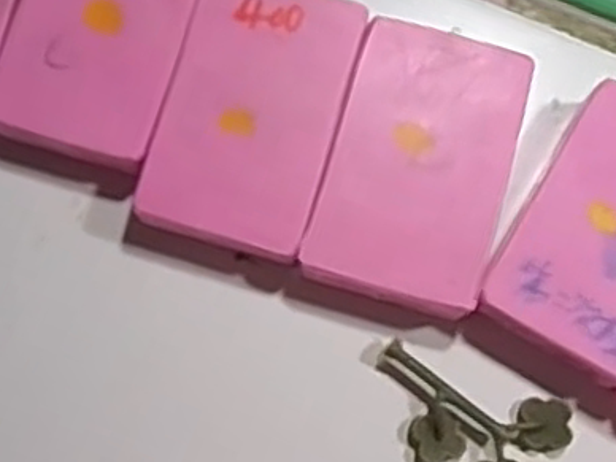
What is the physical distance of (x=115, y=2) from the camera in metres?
0.25

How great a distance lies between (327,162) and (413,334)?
5.1cm

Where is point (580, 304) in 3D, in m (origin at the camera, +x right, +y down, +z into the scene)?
(0.067, 0.018, 0.234)

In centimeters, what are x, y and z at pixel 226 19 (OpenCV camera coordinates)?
(-2.2, -5.6, 24.7)

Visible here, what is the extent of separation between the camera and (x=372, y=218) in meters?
0.24

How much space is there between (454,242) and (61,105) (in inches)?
4.22

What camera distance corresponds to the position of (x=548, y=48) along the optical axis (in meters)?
0.27

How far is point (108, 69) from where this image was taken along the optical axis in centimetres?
24.5

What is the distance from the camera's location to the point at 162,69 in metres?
0.24

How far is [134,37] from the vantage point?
0.25 meters

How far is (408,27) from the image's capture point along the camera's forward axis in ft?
0.81

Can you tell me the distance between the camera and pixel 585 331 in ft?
0.77

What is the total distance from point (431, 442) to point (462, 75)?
0.10 m

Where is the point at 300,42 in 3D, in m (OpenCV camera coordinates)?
(-0.002, -0.050, 0.247)

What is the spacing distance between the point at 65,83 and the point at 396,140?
0.09 m

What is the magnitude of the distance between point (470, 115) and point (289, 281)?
64 mm

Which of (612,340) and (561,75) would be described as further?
(561,75)

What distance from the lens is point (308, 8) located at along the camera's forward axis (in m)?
0.25
